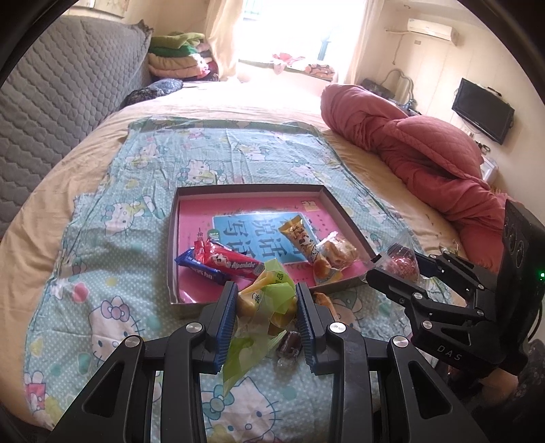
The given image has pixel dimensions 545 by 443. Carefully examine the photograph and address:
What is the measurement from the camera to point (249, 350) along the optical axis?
10.0cm

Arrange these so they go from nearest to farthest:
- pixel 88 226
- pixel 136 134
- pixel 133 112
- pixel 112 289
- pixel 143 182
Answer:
pixel 112 289, pixel 88 226, pixel 143 182, pixel 136 134, pixel 133 112

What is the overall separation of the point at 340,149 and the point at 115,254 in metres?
0.75

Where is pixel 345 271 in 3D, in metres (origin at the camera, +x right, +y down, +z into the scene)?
(0.118, 0.058, 0.304)

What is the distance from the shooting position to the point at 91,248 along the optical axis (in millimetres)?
237

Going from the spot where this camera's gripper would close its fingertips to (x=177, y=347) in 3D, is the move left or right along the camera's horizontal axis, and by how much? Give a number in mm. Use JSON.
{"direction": "left", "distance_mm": 33}

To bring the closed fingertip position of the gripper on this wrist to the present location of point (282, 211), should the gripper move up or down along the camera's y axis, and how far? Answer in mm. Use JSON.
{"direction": "up", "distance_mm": 77}

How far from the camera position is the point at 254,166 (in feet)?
1.60

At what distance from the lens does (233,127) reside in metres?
0.64

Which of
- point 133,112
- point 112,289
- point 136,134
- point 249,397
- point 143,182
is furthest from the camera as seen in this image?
point 133,112

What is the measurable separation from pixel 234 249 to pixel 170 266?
10.0 centimetres

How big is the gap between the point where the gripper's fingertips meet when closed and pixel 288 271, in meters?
0.17

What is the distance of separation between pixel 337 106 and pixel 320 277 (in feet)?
2.56

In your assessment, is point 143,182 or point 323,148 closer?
point 143,182

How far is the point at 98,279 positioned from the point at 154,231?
0.390 feet

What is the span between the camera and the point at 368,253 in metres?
0.32

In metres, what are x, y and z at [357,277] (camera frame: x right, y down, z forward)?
(0.125, 0.062, 0.273)

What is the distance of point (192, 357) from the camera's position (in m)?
0.06

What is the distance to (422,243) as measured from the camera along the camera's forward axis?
0.42 metres

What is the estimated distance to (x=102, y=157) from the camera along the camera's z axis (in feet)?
1.31

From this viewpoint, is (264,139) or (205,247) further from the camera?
(264,139)

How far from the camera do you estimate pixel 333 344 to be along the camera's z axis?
0.07 metres

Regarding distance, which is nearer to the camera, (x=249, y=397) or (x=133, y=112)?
(x=249, y=397)

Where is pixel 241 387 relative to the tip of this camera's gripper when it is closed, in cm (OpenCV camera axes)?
(-2.7, 12.4, 4.3)

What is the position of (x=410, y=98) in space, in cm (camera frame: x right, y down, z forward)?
(200.5, -189.8, 198.5)

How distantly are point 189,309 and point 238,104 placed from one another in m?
0.96

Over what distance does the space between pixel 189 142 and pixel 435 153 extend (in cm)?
80.2
